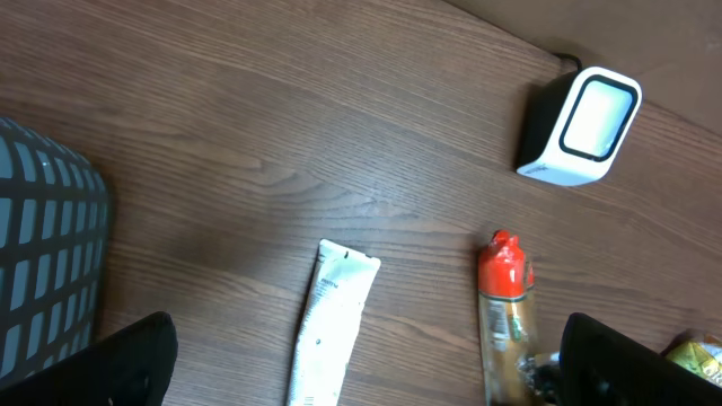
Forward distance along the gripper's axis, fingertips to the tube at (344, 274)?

247 mm

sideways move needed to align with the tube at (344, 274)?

Left by 20 mm

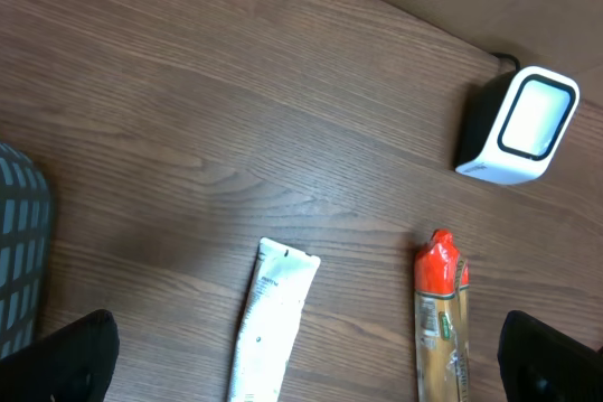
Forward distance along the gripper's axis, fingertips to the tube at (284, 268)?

250 mm

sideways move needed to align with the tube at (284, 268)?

Left by 20 mm

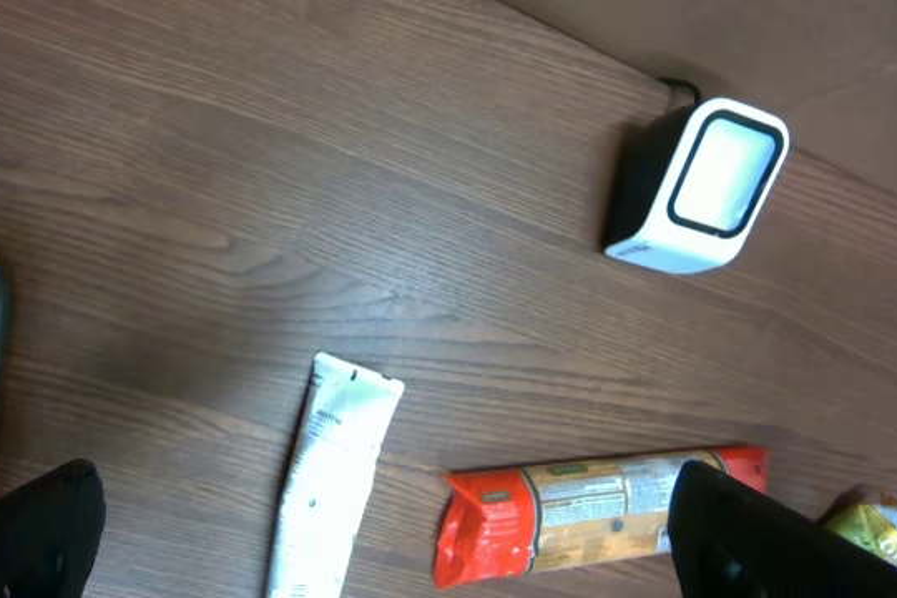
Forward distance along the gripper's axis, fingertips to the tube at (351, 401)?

249 mm

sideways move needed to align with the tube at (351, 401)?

Left by 20 mm

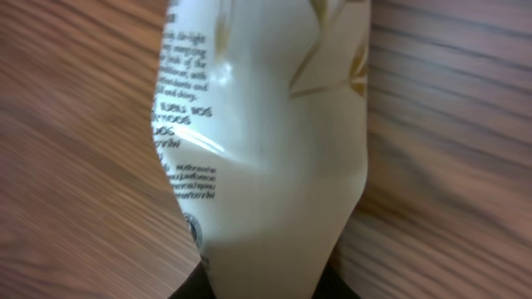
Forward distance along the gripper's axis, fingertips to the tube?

6 mm

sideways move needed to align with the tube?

Left by 1 mm

